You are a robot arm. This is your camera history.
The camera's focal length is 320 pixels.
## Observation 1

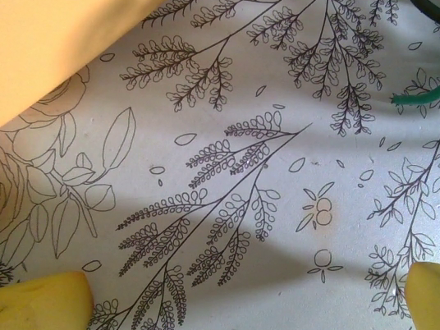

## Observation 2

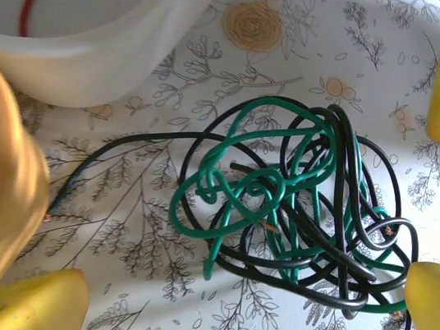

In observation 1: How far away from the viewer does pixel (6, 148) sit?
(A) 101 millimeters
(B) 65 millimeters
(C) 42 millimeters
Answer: A
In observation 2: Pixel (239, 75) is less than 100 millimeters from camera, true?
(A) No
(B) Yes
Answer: A
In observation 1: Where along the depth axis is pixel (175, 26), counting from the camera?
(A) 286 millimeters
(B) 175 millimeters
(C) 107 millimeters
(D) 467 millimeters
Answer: C
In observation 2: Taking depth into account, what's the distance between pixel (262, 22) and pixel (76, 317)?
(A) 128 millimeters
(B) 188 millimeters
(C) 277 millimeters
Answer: B
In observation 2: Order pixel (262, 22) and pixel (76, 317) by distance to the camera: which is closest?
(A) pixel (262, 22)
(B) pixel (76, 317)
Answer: B
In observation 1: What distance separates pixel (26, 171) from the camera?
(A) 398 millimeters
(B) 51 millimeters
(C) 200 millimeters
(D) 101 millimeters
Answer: D
